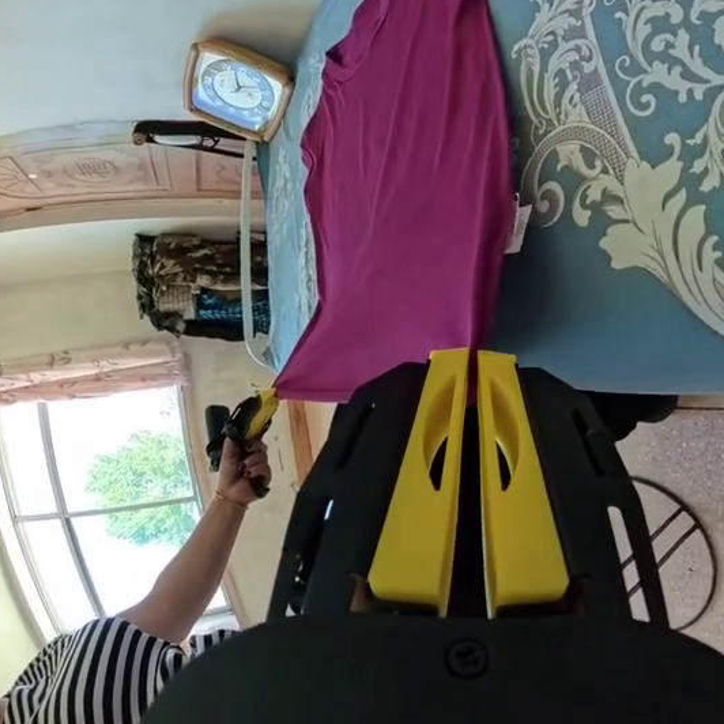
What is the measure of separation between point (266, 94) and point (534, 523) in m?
1.393

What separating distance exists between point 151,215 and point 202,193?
0.357 meters

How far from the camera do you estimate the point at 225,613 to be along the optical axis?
3.440 m

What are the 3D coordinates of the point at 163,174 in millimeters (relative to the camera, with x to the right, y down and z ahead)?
(-1123, -979, 1852)

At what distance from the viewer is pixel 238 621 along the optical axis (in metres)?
3.384

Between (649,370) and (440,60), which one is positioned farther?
(440,60)

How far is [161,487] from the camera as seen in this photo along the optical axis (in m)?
3.368

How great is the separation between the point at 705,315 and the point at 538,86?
0.209 metres

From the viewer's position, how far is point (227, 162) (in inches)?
71.38

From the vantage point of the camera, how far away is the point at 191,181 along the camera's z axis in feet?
6.509

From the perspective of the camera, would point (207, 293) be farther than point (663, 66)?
Yes

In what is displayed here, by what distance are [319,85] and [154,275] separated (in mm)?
2075

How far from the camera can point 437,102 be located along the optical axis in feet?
1.111

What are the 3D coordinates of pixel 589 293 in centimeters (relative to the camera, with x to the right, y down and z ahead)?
(13.5, -4.3, 19.9)

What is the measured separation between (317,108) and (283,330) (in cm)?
60.6

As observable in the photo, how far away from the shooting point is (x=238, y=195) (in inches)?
88.66

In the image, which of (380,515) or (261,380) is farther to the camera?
(261,380)

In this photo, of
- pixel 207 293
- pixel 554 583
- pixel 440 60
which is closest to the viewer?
pixel 554 583

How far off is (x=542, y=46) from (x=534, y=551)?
328mm

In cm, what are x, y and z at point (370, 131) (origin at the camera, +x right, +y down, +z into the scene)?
(-0.2, -33.3, 50.5)

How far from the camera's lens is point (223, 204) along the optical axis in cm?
232.3

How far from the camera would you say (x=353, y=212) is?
1.894 ft

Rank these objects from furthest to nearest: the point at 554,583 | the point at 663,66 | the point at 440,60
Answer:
the point at 440,60
the point at 663,66
the point at 554,583
